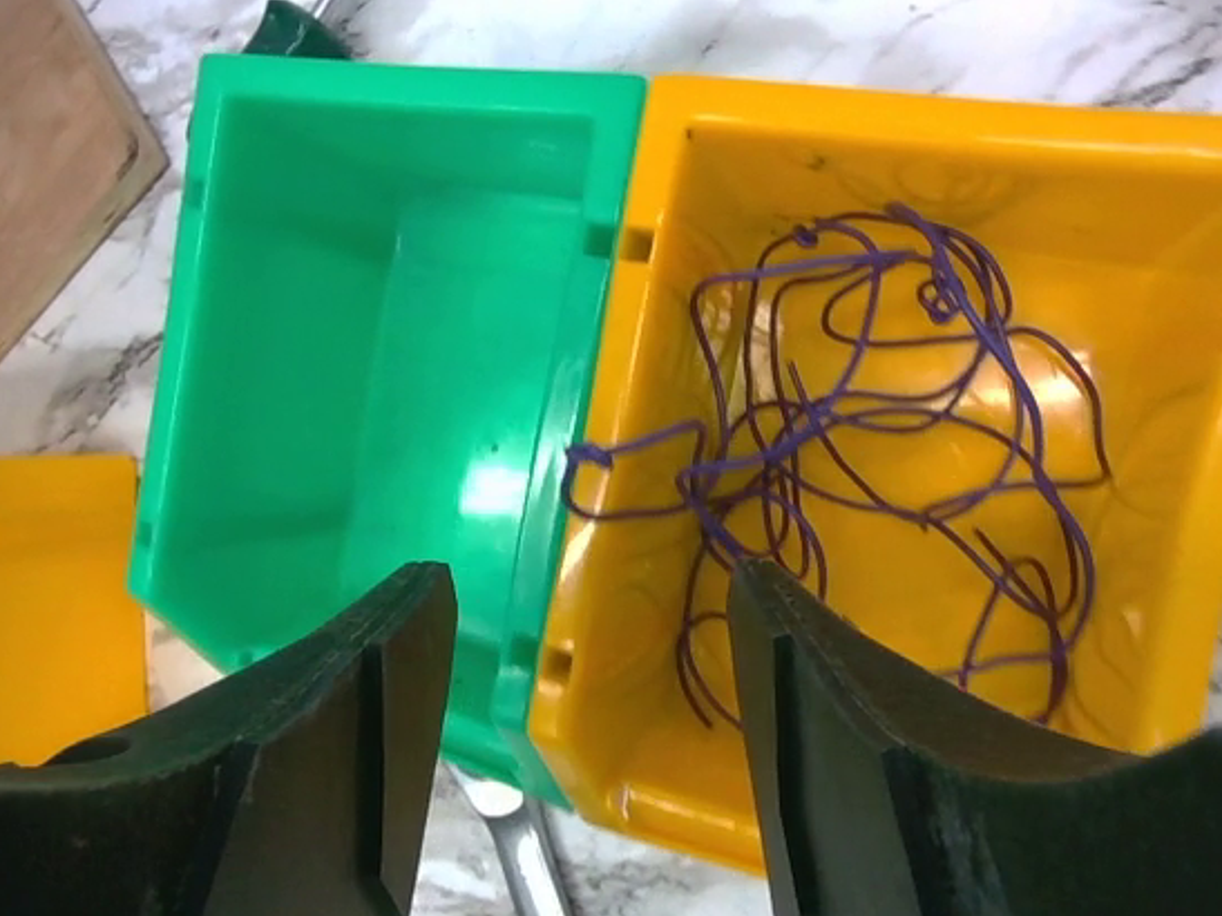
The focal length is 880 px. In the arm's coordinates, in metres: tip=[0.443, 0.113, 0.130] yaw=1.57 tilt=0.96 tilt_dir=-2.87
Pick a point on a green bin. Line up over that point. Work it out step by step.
Green bin: pixel (398, 226)
Going straight down, the gripper lands at: (740, 547)
Error right in the picture ≈ -0.110 m
Error up in the picture ≈ 0.104 m
Picture right, in the arm's axes = (cos(yaw), sin(yaw)) = (cos(1.57), sin(1.57)) = (0.001, 1.000)
Picture up, in the arm's axes = (-sin(yaw), cos(yaw)) = (-1.000, 0.001)
Move = error right × picture right + error up × picture up = -0.110 × (0.001, 1.000) + 0.104 × (-1.000, 0.001) = (-0.104, -0.110) m
Goal = tip + move = (0.443, 0.113) + (-0.104, -0.110) = (0.339, 0.003) m
Length of the move = √((-0.104)² + (-0.110)²) = 0.151 m
Lined up already (within 0.02 m)? 0.151 ≥ 0.02, so no
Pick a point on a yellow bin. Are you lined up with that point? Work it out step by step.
Yellow bin: pixel (1151, 237)
Going straight down, the gripper lands at: (740, 547)
Error right in the picture ≈ 0.097 m
Error up in the picture ≈ 0.066 m
Picture right, in the arm's axes = (cos(yaw), sin(yaw)) = (cos(1.57), sin(1.57)) = (0.001, 1.000)
Picture up, in the arm's axes = (-sin(yaw), cos(yaw)) = (-1.000, 0.001)
Move = error right × picture right + error up × picture up = 0.097 × (0.001, 1.000) + 0.066 × (-1.000, 0.001) = (-0.066, 0.097) m
Goal = tip + move = (0.443, 0.113) + (-0.066, 0.097) = (0.377, 0.210) m
Length of the move = √((-0.066)² + 0.097²) = 0.117 m
Lined up (within 0.02 m)? 0.117 ≥ 0.02, so no
